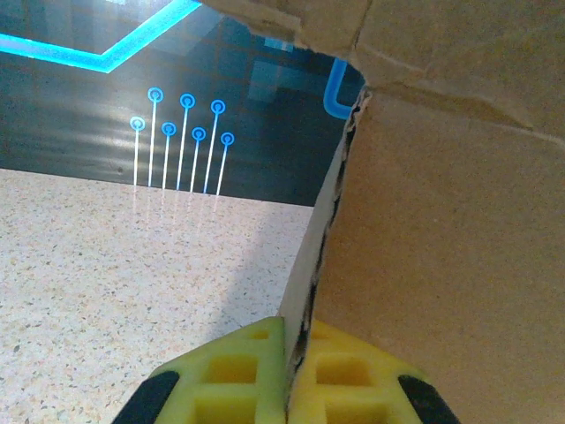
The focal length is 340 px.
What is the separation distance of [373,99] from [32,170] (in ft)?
1.585

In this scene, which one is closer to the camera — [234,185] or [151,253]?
[151,253]

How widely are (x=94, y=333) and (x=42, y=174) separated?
257 mm

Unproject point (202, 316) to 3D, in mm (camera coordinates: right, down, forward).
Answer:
(-73, 96, 313)

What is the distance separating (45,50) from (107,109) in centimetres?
7.9

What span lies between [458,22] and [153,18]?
37.9 cm

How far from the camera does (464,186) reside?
3.40 inches

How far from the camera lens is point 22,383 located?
0.760 feet

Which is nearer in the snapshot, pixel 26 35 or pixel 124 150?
pixel 26 35

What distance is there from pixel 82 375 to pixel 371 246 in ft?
0.831

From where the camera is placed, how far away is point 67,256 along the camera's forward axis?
0.330 metres

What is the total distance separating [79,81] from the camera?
0.379 m

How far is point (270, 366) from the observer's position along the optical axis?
0.202 ft

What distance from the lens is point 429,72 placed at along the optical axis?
0.069 meters

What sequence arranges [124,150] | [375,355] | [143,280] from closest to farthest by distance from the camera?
[375,355]
[143,280]
[124,150]

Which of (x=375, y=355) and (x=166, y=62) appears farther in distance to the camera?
(x=166, y=62)

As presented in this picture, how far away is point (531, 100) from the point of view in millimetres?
76

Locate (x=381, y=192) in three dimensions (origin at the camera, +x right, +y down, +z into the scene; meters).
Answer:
(0.024, -0.005, 0.083)

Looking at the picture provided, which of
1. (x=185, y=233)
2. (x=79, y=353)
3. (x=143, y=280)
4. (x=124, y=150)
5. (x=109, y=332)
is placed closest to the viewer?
(x=79, y=353)

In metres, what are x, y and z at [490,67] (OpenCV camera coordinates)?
(0.044, -0.030, 0.071)

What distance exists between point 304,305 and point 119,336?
0.882 feet

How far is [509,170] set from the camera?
0.280ft

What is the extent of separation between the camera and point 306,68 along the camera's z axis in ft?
1.363
